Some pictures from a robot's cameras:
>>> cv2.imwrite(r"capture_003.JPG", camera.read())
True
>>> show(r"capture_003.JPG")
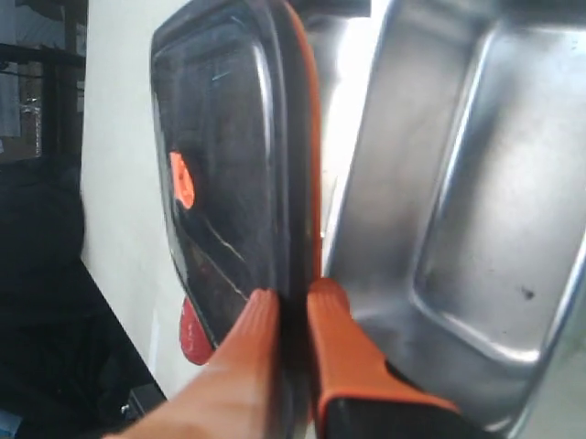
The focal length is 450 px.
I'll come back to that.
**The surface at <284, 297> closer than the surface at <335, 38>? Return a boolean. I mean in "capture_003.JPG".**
true

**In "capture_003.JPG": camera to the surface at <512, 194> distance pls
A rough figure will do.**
7 inches

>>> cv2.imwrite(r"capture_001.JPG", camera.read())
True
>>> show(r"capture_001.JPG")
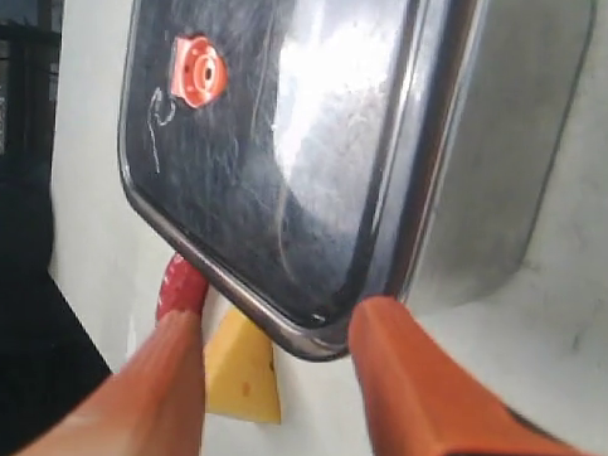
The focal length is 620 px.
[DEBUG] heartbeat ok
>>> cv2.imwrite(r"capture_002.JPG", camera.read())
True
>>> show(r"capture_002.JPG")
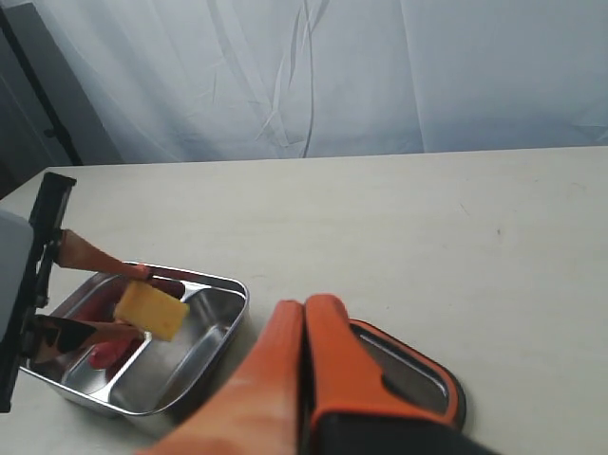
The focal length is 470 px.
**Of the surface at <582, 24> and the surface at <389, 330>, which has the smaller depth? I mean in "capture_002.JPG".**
the surface at <389, 330>

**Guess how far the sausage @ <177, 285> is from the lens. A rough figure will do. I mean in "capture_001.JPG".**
16 inches

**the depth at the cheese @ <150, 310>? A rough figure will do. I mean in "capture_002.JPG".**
17 inches

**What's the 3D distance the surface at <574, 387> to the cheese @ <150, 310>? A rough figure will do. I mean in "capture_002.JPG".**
14 inches

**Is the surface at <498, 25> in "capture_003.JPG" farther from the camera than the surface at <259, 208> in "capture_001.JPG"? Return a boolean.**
false

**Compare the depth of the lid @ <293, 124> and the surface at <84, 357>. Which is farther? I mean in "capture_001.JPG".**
the surface at <84, 357>

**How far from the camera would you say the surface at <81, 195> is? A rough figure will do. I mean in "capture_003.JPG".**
29 inches

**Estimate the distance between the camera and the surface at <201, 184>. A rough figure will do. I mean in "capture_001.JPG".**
10 inches

